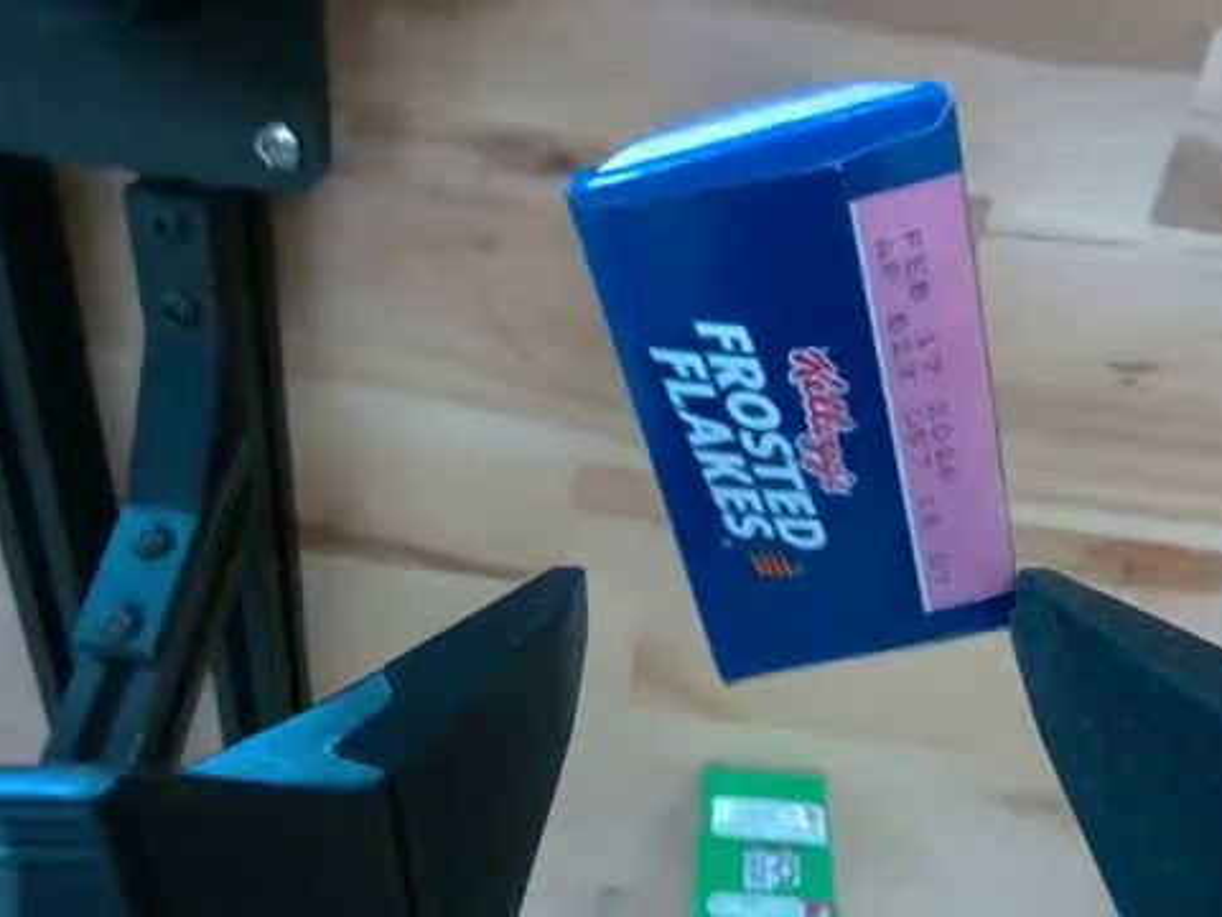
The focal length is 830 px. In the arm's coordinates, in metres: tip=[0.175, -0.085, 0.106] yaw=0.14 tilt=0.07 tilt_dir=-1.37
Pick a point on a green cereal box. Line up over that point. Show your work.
Green cereal box: at (767, 831)
Where the gripper would land: (812, 609)
Gap right in the picture ≈ -0.001 m
Gap up in the picture ≈ -0.145 m
Picture right, in the arm's axes = (cos(yaw), sin(yaw)) = (cos(0.14), sin(0.14)) = (0.990, 0.140)
Picture up, in the arm's axes = (-sin(yaw), cos(yaw)) = (-0.140, 0.990)
Move = gap right · picture right + gap up · picture up = -0.001 · (0.990, 0.140) + (-0.145) · (-0.140, 0.990) = (0.019, -0.144) m
Target = tip + move = (0.175, -0.085) + (0.019, -0.144) = (0.194, -0.229) m
Length of the move = √(0.019² + (-0.144)²) = 0.145 m
Lined up to begin with (within 0.02 m)? 0.145 ≥ 0.02, so no
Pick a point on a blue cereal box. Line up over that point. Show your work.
Blue cereal box: at (772, 220)
Where the gripper would land: (812, 609)
Gap right in the picture ≈ -0.005 m
Gap up in the picture ≈ 0.051 m
Picture right, in the arm's axes = (cos(yaw), sin(yaw)) = (cos(0.14), sin(0.14)) = (0.990, 0.140)
Picture up, in the arm's axes = (-sin(yaw), cos(yaw)) = (-0.140, 0.990)
Move = gap right · picture right + gap up · picture up = -0.005 · (0.990, 0.140) + 0.051 · (-0.140, 0.990) = (-0.012, 0.050) m
Target = tip + move = (0.175, -0.085) + (-0.012, 0.050) = (0.163, -0.035) m
Length of the move = √((-0.012)² + 0.050²) = 0.051 m
Lined up to begin with (within 0.02 m)? 0.051 ≥ 0.02, so no
